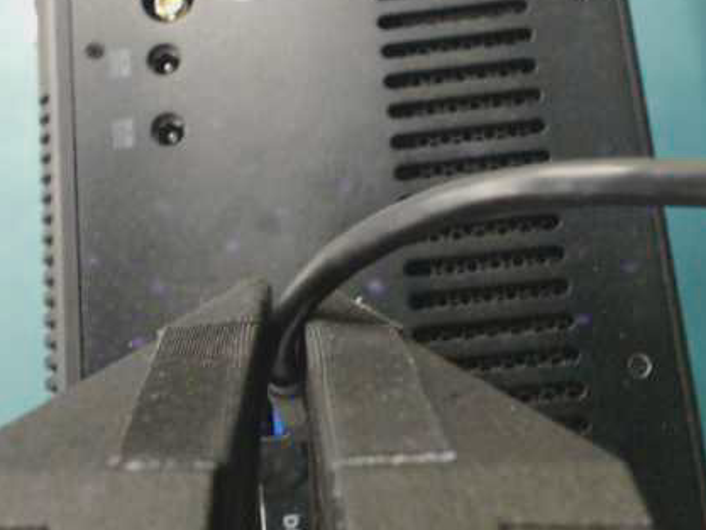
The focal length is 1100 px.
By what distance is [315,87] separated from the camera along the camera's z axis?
0.210m

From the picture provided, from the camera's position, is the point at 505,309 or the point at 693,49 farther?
the point at 693,49

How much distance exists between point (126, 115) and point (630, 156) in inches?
3.75

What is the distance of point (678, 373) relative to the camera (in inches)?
7.73

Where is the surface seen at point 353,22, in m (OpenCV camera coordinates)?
(0.000, -0.046, 0.213)

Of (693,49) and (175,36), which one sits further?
(693,49)

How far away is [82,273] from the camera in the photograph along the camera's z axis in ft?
0.669

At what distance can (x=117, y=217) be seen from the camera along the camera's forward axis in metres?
0.206

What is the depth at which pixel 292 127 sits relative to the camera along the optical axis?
20.9cm

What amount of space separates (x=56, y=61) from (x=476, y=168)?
0.084 metres

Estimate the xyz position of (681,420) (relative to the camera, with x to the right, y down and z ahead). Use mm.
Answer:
(57, 27, 194)

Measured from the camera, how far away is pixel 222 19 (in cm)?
21.4

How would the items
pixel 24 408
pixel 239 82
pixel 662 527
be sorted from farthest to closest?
pixel 24 408 > pixel 239 82 > pixel 662 527

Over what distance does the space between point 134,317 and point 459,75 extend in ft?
0.251

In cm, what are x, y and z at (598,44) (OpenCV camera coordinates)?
(4.6, -4.1, 21.1)

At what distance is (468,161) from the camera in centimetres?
20.8

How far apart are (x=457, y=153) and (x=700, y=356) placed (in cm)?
20.3

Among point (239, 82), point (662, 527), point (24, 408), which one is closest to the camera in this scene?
point (662, 527)

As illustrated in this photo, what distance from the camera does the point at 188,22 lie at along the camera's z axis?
0.702 feet

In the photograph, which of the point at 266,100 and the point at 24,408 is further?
the point at 24,408

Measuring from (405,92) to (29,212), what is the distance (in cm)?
22.1

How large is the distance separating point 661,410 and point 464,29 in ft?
0.259

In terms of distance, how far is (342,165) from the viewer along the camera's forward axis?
207mm
